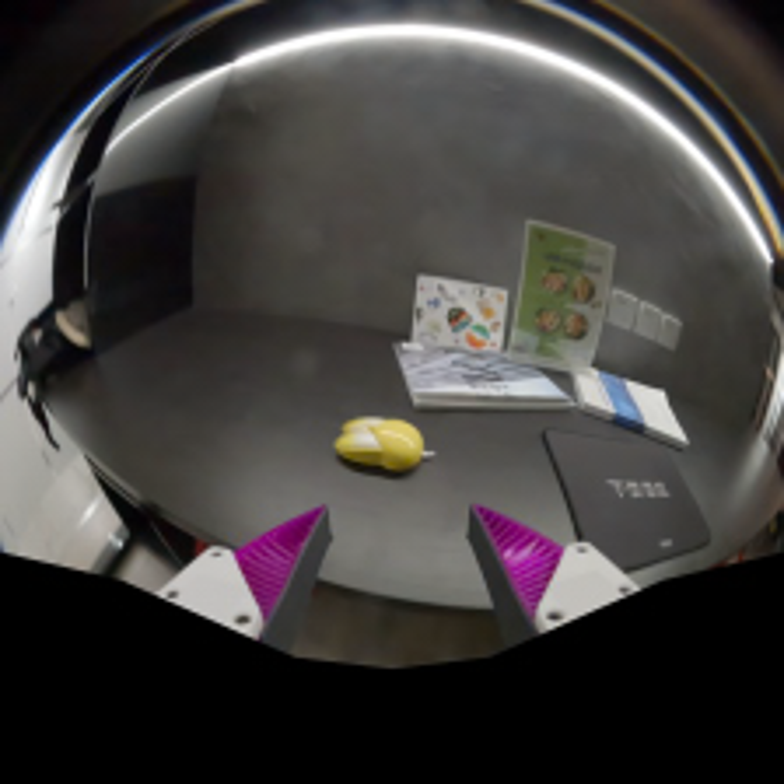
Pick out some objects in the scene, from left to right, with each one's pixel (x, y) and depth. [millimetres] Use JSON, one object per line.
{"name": "yellow computer mouse", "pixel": [397, 446], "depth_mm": 314}
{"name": "white book", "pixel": [439, 379], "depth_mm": 508}
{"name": "white patterned card", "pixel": [446, 313], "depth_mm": 650}
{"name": "green menu sign", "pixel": [565, 288], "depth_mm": 547}
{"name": "white blue paper stack", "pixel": [600, 393], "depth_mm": 526}
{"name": "white wall socket", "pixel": [624, 306], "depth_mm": 586}

